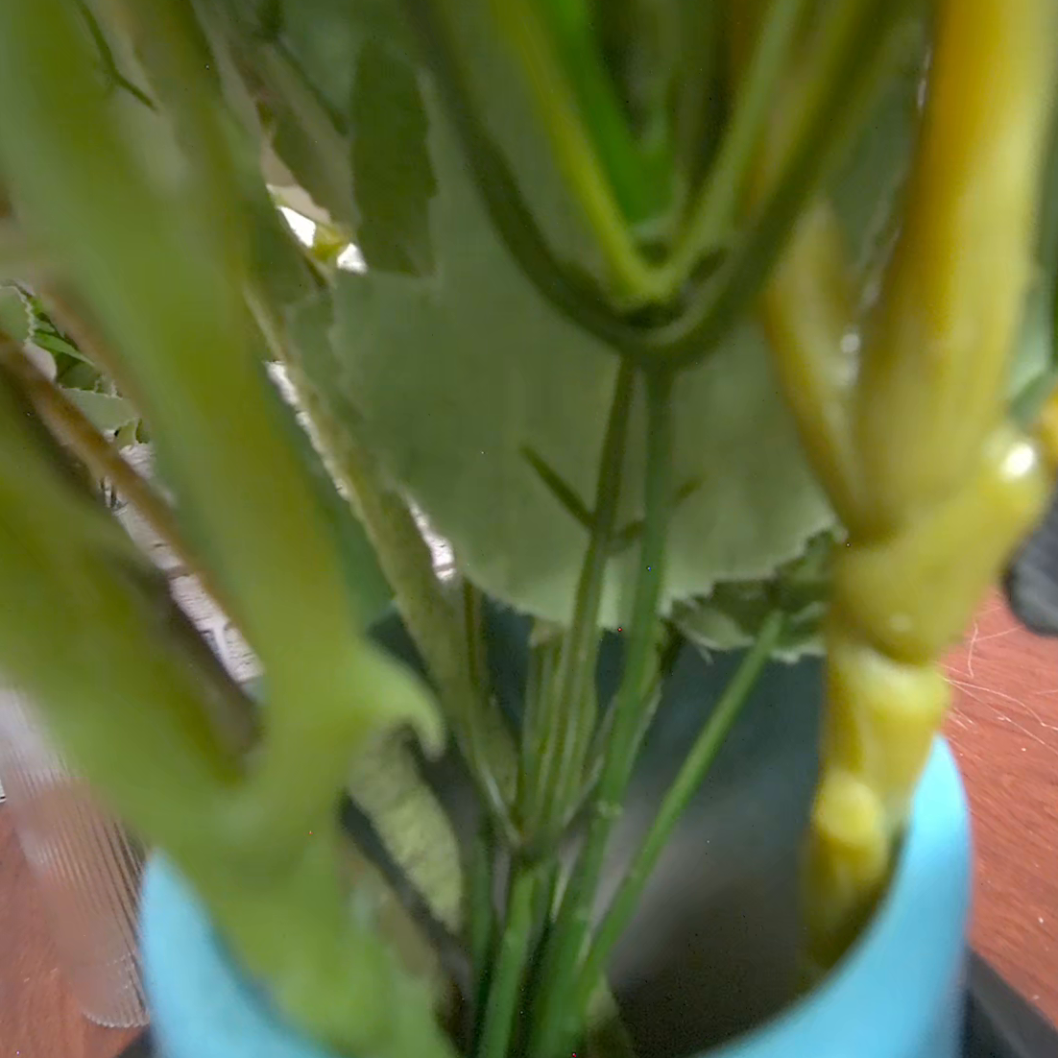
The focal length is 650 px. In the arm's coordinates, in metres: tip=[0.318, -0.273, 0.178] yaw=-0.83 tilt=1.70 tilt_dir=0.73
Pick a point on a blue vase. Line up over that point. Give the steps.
Blue vase: pixel (863, 1045)
Going straight down, the gripper lands: below the picture
Error right in the picture: about 0.024 m
Error up in the picture: about -0.036 m, ignoring height (the point only appears above the landing spot because of the viewpoint)
Picture right, in the arm's axes = (cos(yaw), sin(yaw)) = (cos(-0.83), sin(-0.83)) = (0.675, -0.738)
Picture up, in the arm's axes = (-sin(yaw), cos(yaw)) = (0.738, 0.675)
Move = error right * picture right + error up * picture up = 0.024 * (0.675, -0.738) + (-0.036) * (0.738, 0.675) = (-0.010, -0.042) m
Target = tip + move = (0.318, -0.273) + (-0.010, -0.042) = (0.308, -0.315) m
Length of the move = sqrt((-0.010)^2 + (-0.042)^2) = 0.043 m
Lined up before moving (within 0.02 m)? 0.043 >= 0.02, so no
